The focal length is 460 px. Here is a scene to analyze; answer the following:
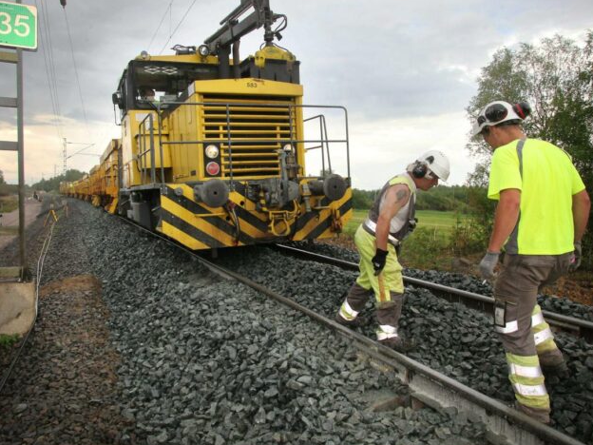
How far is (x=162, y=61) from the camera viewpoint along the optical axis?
8.51 metres

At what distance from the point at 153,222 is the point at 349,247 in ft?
20.1

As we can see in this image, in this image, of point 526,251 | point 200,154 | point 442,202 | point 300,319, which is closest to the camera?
point 526,251

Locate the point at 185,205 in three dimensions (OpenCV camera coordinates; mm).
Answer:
(-1526, -230, 6292)

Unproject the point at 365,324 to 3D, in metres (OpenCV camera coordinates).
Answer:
(0.64, 0.96, 4.37)

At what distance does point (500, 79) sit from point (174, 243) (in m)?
17.0

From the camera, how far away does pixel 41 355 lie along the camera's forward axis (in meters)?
4.51

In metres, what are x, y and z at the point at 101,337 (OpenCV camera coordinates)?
(-2.21, 1.29, 5.13)

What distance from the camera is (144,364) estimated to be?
4143 mm

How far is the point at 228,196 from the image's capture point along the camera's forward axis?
6.05 metres

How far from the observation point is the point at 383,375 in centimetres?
332

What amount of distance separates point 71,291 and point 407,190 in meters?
5.41

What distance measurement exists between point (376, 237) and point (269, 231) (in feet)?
10.4

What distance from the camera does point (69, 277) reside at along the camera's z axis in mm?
8075

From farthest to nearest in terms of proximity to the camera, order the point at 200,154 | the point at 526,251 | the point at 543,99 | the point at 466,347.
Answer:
the point at 543,99 > the point at 200,154 > the point at 466,347 > the point at 526,251

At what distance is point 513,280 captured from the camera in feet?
9.49

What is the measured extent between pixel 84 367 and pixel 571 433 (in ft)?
12.8

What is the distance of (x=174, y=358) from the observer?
4.11 meters

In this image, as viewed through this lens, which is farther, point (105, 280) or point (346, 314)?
point (105, 280)

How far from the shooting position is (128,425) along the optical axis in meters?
3.33

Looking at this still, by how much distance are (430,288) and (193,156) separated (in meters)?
3.98

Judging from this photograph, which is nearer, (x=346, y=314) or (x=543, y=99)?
(x=346, y=314)

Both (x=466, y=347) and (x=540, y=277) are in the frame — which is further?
(x=466, y=347)
